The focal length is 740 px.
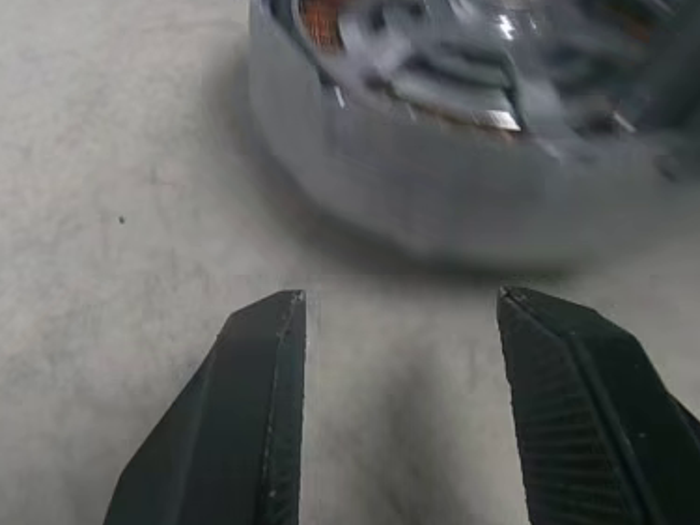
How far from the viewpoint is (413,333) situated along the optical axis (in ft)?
0.405

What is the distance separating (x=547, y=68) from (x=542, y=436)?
7.4 centimetres

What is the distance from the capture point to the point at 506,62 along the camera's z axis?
5.54 inches

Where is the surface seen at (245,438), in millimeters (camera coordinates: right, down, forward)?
(-10, 17, 70)

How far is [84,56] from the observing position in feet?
0.557

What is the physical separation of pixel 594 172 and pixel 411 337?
1.54 inches

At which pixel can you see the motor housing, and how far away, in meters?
(462,152), 0.106 meters

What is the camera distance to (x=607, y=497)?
0.070m

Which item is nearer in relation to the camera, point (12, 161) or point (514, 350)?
point (514, 350)

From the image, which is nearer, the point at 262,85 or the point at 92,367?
the point at 92,367

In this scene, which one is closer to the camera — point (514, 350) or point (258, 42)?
point (514, 350)

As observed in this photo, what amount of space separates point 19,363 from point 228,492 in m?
0.069

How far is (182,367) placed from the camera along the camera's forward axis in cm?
11.9

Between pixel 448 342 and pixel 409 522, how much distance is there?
31 millimetres

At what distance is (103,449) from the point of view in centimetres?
11.0

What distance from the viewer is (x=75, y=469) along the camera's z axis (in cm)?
10.8

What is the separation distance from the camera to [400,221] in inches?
4.68

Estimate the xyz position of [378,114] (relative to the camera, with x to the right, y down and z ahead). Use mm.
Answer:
(4, -22, 110)
